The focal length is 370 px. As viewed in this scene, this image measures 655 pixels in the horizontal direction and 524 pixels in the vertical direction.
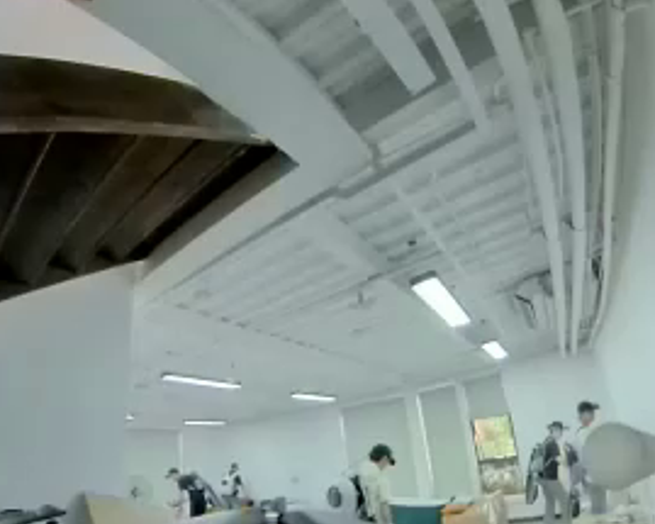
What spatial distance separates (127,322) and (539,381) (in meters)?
5.222

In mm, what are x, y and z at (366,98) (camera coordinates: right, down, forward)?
(169, -678, 1515)

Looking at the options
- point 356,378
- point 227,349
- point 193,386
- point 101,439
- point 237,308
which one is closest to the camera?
point 101,439

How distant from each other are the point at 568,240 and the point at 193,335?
124.11 inches

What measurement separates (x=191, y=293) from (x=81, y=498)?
5.825 ft

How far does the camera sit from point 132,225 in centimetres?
169.8

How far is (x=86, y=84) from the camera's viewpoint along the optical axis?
0.741 metres

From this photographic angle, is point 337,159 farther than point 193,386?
No

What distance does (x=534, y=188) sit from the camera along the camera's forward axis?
2.027 m

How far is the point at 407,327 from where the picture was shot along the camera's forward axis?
162.22 inches

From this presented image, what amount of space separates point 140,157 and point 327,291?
2.122 metres

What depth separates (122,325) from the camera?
1.889 metres

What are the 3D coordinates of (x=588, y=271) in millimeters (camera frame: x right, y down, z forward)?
(2200, 14, 2861)

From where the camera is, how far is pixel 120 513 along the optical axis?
1321 mm

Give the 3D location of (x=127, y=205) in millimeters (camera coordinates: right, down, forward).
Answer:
(-801, -251, 1372)

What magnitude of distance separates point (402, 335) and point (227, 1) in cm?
386.6

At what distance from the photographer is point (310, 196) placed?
171.1 centimetres

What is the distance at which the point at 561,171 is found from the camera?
1.693 metres

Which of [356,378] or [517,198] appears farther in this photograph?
[356,378]

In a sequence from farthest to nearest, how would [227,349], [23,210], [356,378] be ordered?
[356,378] → [227,349] → [23,210]

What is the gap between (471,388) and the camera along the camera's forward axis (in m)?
5.217

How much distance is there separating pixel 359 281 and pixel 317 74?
1.756 m

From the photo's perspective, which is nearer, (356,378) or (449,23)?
(449,23)
